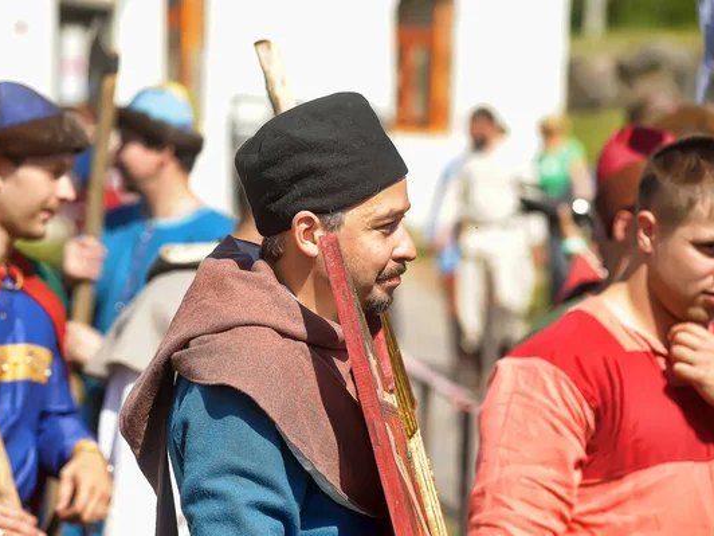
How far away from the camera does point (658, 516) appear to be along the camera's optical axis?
632 cm

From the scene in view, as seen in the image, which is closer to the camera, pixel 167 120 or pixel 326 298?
pixel 326 298

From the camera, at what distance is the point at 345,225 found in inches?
212

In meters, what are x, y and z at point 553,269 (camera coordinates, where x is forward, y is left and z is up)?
(22.74, -1.51, -0.01)

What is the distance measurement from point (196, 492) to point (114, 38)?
96.6 feet

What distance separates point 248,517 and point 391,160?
85cm

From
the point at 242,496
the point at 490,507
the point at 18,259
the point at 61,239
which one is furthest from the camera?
the point at 61,239

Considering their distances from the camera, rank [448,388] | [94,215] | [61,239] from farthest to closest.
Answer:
[61,239] > [448,388] > [94,215]

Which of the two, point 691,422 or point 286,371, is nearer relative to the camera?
point 286,371

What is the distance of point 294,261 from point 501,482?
3.34ft

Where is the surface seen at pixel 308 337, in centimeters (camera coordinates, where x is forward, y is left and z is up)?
(538, 9, -13)

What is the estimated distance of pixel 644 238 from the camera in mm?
6804

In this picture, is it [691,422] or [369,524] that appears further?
[691,422]

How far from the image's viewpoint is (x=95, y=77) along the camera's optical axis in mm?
10746

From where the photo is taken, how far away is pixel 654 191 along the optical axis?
680cm

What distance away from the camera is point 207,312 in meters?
5.35

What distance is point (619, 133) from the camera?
9.71m

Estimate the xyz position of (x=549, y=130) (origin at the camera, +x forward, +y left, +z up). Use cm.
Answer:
(2690, -175, 124)

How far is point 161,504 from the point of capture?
222 inches

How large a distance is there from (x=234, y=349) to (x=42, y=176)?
336cm

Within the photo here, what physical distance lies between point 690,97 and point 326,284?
47.2 metres

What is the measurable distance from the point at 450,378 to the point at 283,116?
702 inches

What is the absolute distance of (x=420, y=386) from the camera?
1512cm
